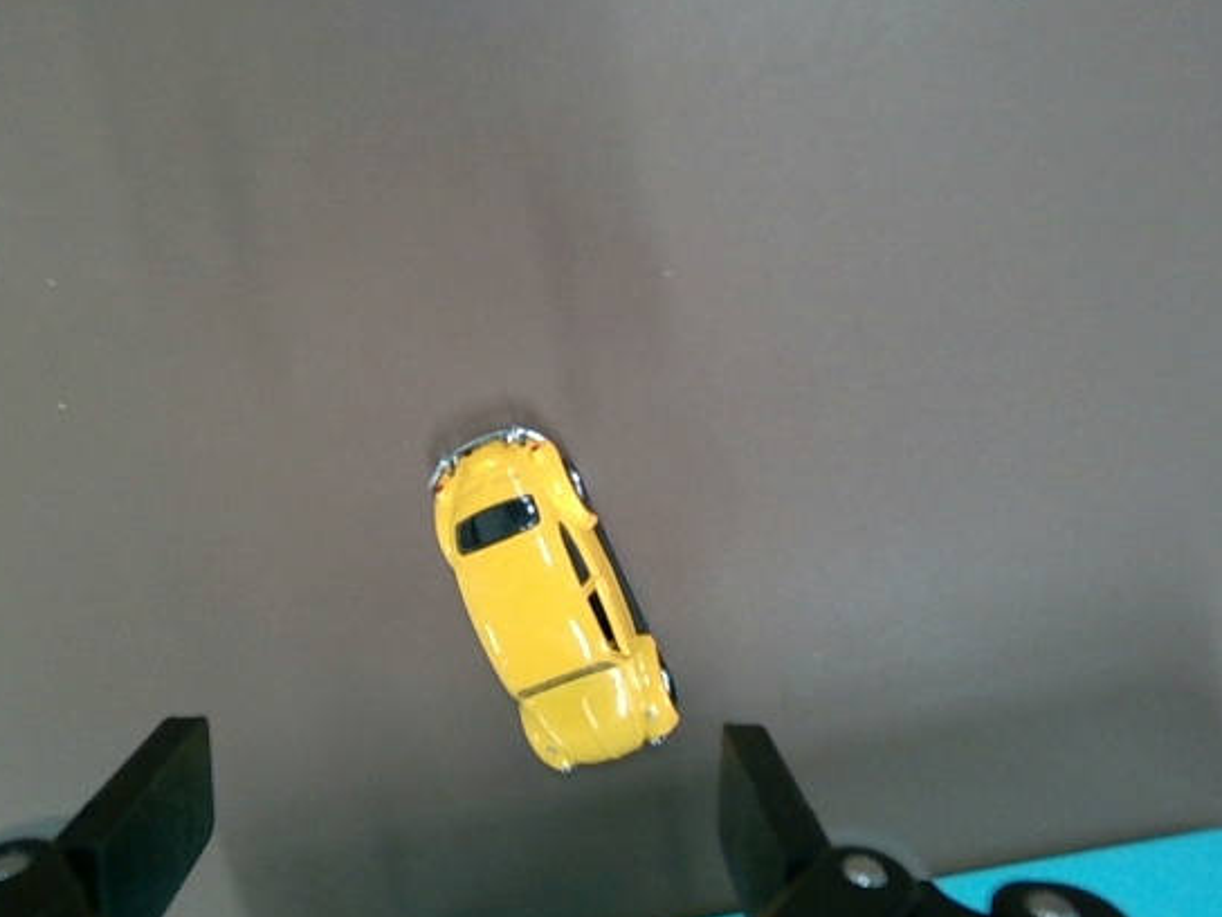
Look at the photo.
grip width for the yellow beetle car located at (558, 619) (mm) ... 47
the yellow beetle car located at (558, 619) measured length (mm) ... 106
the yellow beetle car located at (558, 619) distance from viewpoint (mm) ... 252
